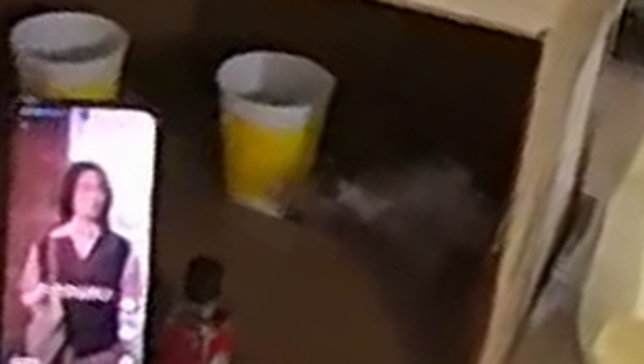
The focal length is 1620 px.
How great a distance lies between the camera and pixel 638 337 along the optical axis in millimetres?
875

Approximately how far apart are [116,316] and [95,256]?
0.03m

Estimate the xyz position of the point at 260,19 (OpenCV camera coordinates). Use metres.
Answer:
(-0.038, -0.100, 0.996)

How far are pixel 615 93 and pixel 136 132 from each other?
1.232 ft

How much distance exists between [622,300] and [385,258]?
0.14 m

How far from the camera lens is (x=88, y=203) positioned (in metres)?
0.79

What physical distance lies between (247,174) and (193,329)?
16.4 cm

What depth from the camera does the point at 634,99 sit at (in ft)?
3.38

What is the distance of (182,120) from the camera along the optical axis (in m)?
1.03

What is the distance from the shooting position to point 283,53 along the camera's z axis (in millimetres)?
1003

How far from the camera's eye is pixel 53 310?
0.80m

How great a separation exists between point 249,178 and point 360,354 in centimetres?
12.2

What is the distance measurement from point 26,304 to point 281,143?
20.6 cm

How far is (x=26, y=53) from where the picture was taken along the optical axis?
3.103ft

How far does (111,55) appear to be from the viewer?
982 millimetres

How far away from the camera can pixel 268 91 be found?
97.1 cm

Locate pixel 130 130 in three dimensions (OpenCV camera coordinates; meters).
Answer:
(-0.093, -0.025, 0.782)

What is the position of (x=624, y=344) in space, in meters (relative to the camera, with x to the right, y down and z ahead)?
(0.162, 0.087, 0.873)
